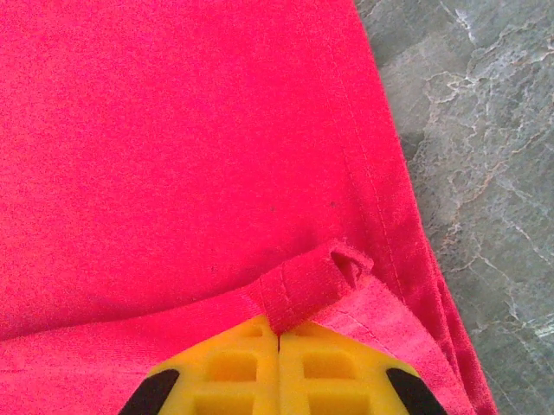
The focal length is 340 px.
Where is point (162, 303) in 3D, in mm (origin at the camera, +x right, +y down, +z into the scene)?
(-56, 46, 159)

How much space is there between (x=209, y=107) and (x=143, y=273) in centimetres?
8.3

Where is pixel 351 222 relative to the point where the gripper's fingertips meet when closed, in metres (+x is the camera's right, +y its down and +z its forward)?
(0.027, -0.028, 0.034)

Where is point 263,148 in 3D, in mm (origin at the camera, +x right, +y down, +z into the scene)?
(-7, -22, 135)

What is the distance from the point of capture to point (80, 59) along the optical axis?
5.95 inches

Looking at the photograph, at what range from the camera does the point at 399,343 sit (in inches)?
4.72

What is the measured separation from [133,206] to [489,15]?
15.6cm

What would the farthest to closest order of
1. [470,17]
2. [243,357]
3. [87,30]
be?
[87,30]
[470,17]
[243,357]

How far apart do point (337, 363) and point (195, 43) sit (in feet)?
0.42

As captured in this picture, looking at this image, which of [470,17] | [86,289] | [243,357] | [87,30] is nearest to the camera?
[243,357]

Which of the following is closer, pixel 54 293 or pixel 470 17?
pixel 470 17

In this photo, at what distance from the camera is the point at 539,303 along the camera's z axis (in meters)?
0.11

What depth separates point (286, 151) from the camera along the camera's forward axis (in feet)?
0.43

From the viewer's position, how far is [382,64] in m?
0.12

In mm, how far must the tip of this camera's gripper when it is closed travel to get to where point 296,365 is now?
28

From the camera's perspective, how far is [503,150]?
113mm

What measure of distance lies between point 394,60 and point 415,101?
0.055 feet

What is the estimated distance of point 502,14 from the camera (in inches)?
4.26

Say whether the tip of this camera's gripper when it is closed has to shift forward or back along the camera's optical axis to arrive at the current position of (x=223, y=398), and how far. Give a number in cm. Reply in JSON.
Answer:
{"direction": "back", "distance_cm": 3.5}

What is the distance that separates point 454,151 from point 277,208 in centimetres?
6.8

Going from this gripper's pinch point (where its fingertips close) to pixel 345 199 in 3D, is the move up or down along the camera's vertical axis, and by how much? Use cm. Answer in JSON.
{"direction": "up", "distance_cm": 3.7}

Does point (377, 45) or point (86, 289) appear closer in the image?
point (377, 45)

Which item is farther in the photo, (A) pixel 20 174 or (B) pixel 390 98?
(A) pixel 20 174

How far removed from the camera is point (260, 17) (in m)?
0.13

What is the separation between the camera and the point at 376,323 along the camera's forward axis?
11.8cm

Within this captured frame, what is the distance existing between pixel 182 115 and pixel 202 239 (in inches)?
2.11

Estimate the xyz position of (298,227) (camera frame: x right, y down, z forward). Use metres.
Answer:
(0.007, 0.009, 0.135)
